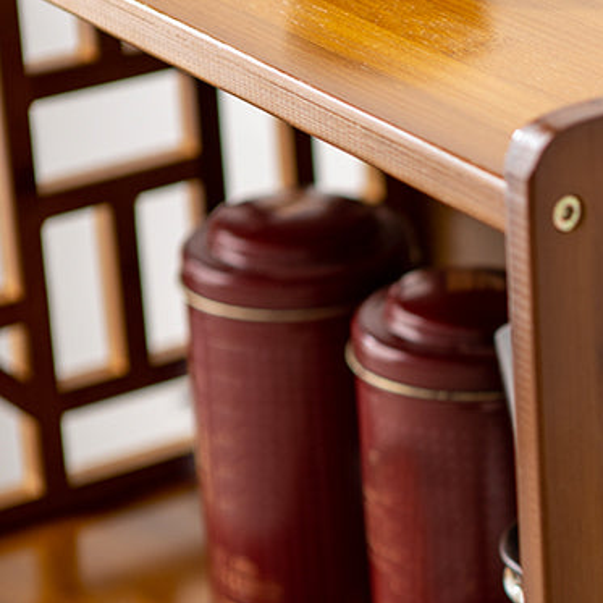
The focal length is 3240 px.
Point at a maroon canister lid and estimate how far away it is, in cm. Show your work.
Location: (295, 251)
Opposite edges: (181, 262), (409, 243)
Size in the image = √((409 − 181)² + (262 − 243)²) = 229 px
Physical size ≈ 7.5 cm
Depth = focal length × physical size ÷ size in the image = 3240 × 7.5 ÷ 229 = 106.1 cm
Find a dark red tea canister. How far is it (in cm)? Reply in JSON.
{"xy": [438, 498], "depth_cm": 100.4}
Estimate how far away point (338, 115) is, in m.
0.78
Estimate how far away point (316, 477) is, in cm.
107.5
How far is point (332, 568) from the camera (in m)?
1.09
